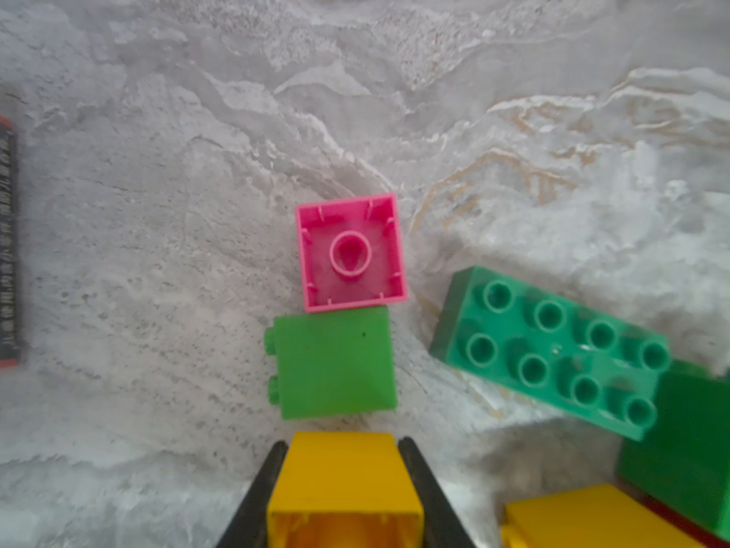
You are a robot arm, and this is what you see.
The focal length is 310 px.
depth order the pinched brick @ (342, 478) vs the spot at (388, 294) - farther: spot at (388, 294)
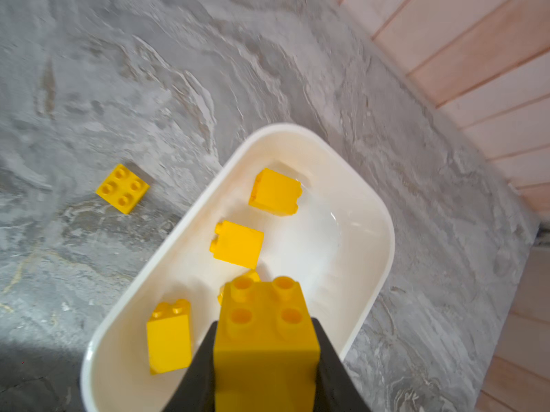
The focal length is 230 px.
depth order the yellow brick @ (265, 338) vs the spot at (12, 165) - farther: spot at (12, 165)
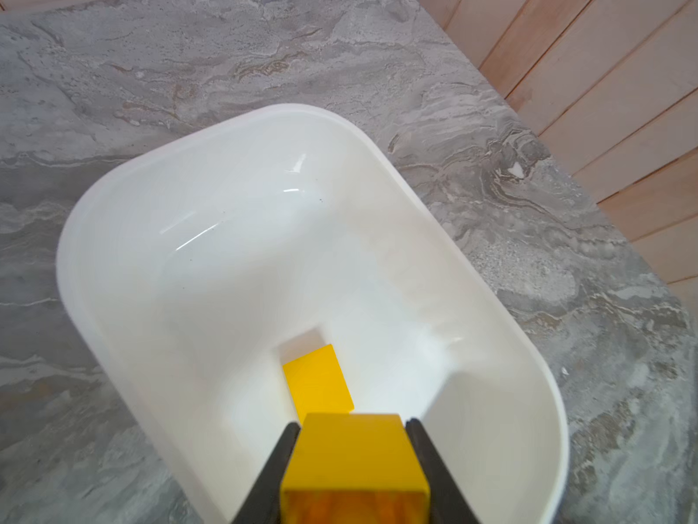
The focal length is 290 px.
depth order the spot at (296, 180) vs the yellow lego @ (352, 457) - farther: spot at (296, 180)
